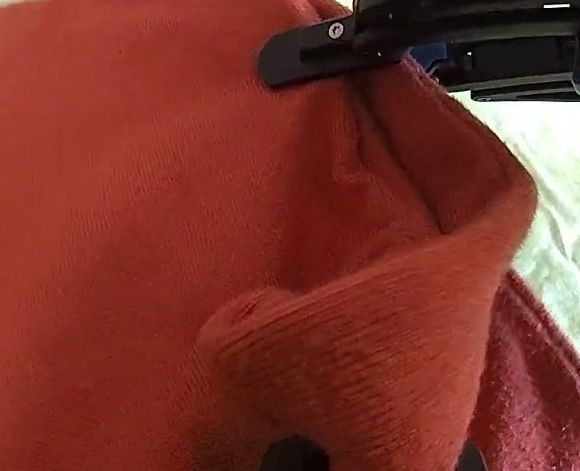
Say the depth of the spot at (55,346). around 12.5 cm
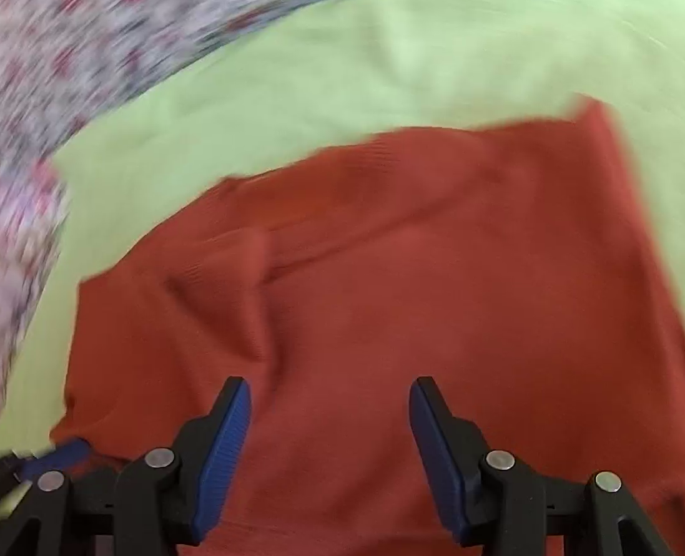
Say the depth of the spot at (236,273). around 25.9 cm
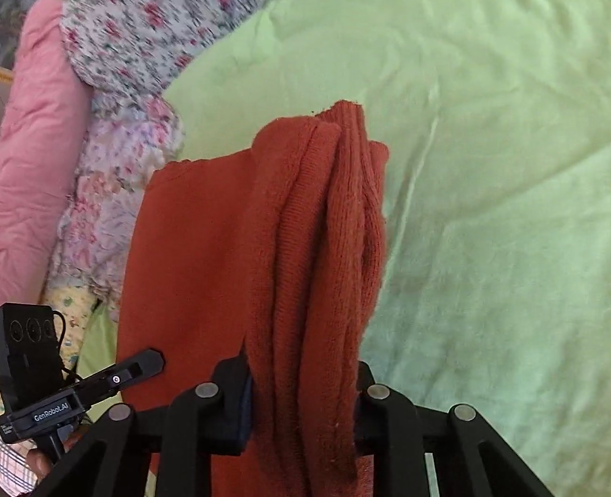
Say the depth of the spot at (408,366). around 13.6 cm
